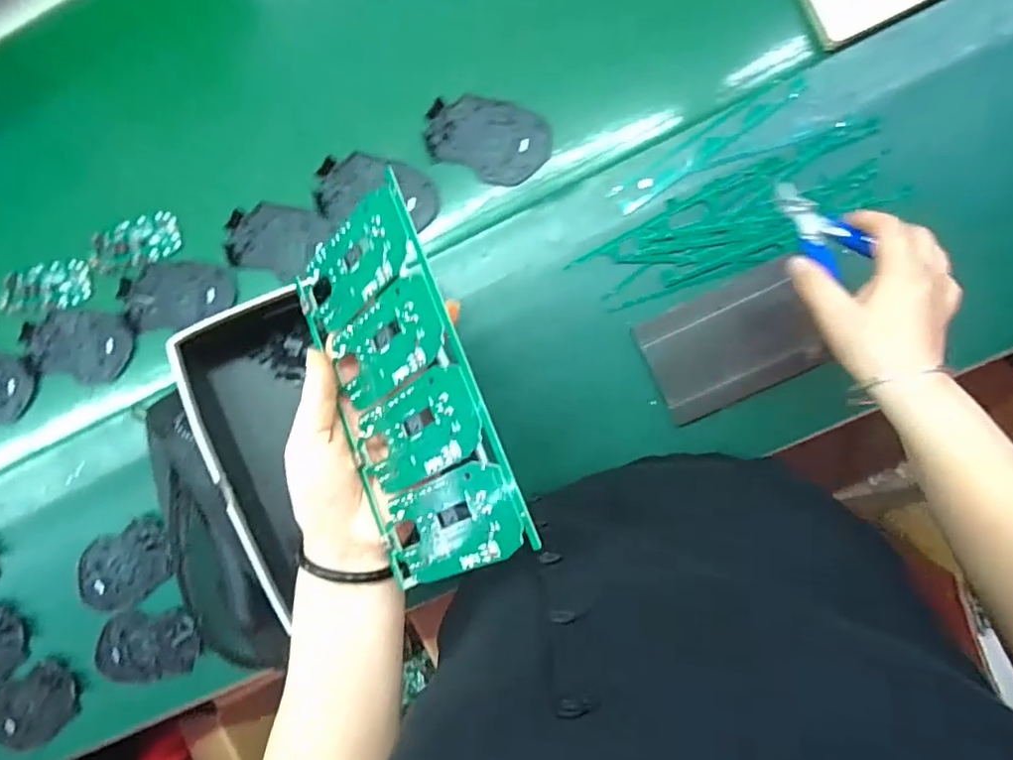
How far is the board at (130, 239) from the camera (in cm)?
60.2
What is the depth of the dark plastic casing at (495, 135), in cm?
55.3
